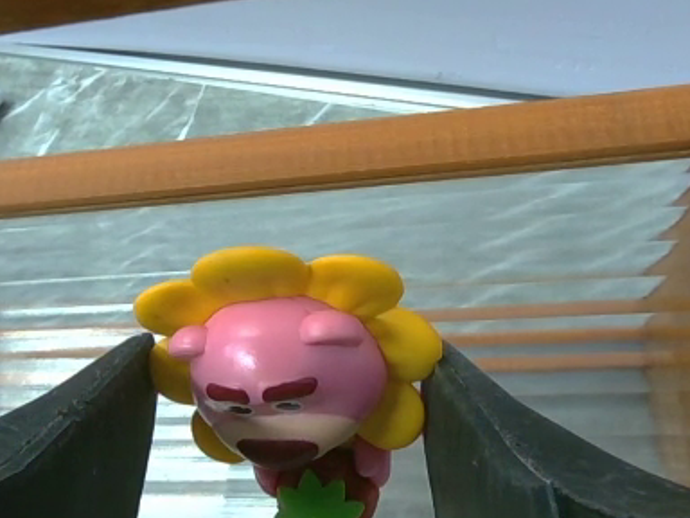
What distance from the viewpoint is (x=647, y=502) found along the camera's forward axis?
66mm

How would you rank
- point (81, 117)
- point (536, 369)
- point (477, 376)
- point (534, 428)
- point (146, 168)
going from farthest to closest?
point (81, 117) → point (536, 369) → point (146, 168) → point (477, 376) → point (534, 428)

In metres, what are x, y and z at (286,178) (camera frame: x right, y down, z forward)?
(-0.017, -0.023, 0.206)

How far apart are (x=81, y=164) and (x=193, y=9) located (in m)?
0.302

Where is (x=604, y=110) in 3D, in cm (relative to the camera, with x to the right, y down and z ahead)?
(7.1, -4.1, 19.8)

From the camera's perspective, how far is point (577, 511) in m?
0.061

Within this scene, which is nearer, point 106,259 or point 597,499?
point 597,499

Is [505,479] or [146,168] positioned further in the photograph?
[146,168]

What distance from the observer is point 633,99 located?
0.198 metres

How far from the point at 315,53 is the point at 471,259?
194 millimetres

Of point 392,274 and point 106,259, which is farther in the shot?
point 106,259

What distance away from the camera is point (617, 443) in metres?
0.302

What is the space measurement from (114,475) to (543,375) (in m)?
0.248

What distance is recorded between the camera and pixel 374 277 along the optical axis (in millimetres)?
121

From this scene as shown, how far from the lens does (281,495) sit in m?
0.135

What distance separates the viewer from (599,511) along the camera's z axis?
0.059 metres

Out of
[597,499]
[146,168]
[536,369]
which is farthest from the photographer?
[536,369]

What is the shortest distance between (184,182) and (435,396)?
0.120 metres

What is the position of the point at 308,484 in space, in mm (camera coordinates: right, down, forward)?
(-7, 43, 134)

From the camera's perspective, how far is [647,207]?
14.19 inches

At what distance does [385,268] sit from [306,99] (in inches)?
13.51

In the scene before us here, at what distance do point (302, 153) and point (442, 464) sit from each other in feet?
0.378

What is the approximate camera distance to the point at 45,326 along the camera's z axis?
1.275 feet
